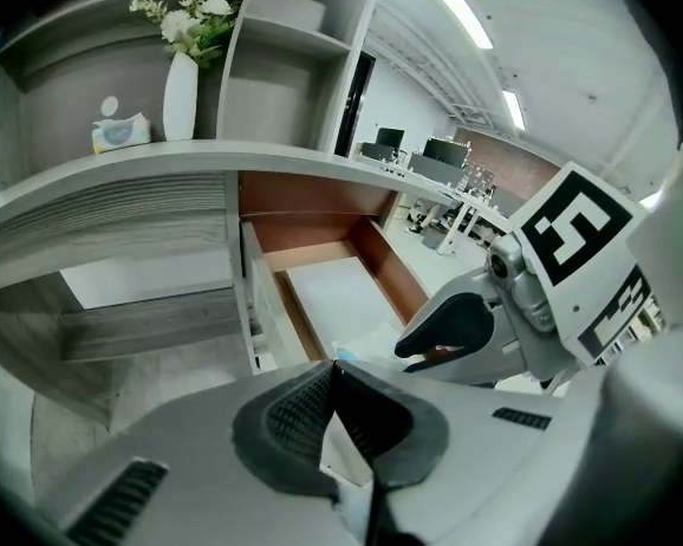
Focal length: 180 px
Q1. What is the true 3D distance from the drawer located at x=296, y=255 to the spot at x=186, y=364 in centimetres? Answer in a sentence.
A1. distance from the drawer located at x=296, y=255 to the spot at x=186, y=364 is roughly 58.1 centimeters

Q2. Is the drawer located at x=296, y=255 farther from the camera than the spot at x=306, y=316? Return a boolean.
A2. true

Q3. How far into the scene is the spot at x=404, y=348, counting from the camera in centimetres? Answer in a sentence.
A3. Measured from the camera, the spot at x=404, y=348 is 15.7 centimeters away.

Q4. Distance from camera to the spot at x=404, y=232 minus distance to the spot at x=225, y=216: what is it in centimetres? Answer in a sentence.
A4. The camera's distance to the spot at x=404, y=232 is greater than its distance to the spot at x=225, y=216 by 221.7 centimeters.

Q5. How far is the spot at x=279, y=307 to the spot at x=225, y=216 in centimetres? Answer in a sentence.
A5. distance from the spot at x=279, y=307 to the spot at x=225, y=216 is roughly 9.9 centimeters

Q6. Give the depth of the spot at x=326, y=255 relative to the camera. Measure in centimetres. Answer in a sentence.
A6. The estimated depth of the spot at x=326, y=255 from the camera is 26.6 centimeters.

